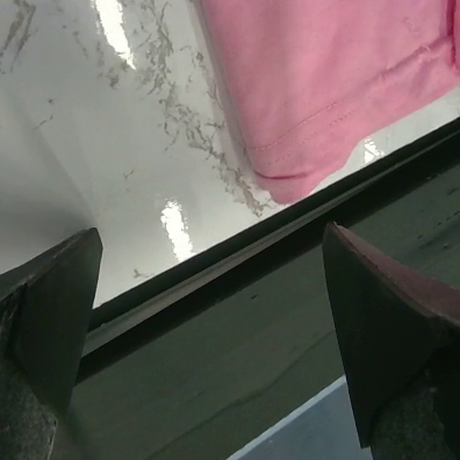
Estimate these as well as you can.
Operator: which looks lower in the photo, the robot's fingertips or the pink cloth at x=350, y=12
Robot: the robot's fingertips
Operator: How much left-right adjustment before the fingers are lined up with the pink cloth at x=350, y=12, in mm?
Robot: right 51mm
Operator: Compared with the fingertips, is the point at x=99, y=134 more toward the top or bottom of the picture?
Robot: top
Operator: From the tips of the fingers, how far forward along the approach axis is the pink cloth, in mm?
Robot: 70mm
